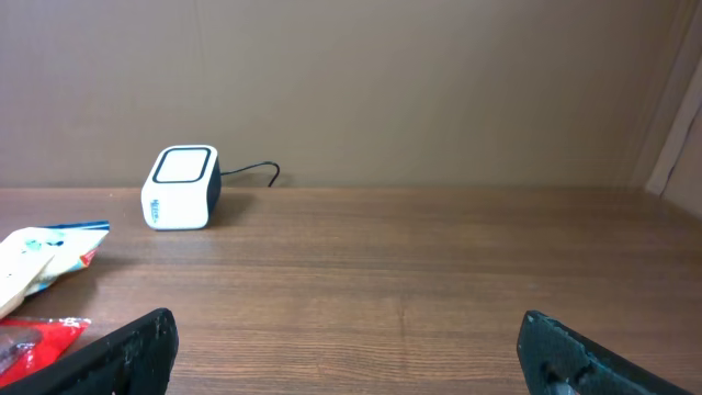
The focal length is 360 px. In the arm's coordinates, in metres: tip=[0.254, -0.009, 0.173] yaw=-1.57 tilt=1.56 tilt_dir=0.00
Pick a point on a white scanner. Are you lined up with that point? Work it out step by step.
White scanner: pixel (180, 188)
Where the gripper would land if lowered straight down: below the picture
Gap right in the picture ≈ -0.229 m
Gap up in the picture ≈ 0.366 m
Picture right, in the arm's axes = (cos(yaw), sin(yaw)) = (cos(-1.57), sin(-1.57)) = (0.001, -1.000)
Picture up, in the arm's axes = (-sin(yaw), cos(yaw)) = (1.000, 0.001)
Move = gap right * picture right + gap up * picture up = -0.229 * (0.001, -1.000) + 0.366 * (1.000, 0.001) = (0.366, 0.229) m
Target = tip + move = (0.254, -0.009) + (0.366, 0.229) = (0.620, 0.220) m
Length of the move = sqrt(0.366^2 + 0.229^2) = 0.432 m
Lined up (within 0.02 m)? 0.432 >= 0.02, so no
